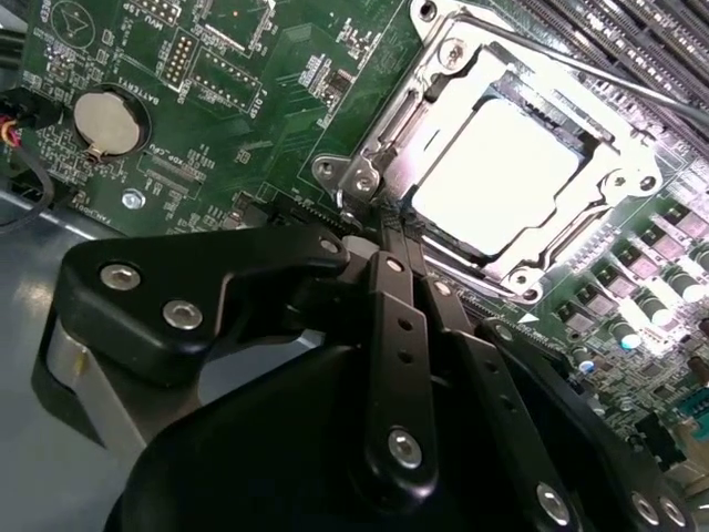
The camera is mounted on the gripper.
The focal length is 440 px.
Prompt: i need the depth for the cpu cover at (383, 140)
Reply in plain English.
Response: About 5.4 inches from the camera.

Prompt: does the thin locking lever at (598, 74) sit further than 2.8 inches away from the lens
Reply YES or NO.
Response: YES

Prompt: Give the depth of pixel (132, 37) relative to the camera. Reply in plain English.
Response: 5.1 inches, roughly.

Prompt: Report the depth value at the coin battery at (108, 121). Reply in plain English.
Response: 5.3 inches, roughly.

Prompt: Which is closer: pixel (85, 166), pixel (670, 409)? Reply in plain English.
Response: The nearer one is pixel (85, 166).

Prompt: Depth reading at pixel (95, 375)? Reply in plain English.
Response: Depth: 2.7 inches.

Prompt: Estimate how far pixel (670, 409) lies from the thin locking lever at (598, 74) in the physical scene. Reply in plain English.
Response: Somewhere around 6.5 inches.

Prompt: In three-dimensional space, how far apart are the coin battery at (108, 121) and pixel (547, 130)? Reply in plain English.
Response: I'd say 5.3 inches.

